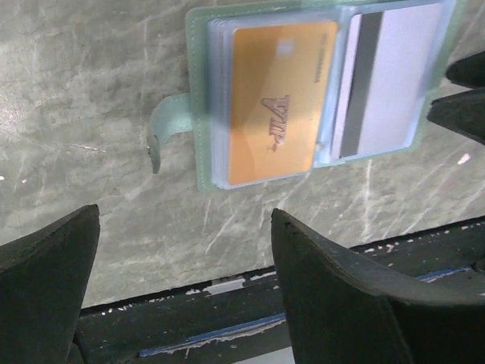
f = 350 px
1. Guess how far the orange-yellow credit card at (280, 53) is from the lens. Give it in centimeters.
I'd say 16.6 cm.
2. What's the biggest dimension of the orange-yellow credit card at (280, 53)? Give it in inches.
Estimated 3.3 in.
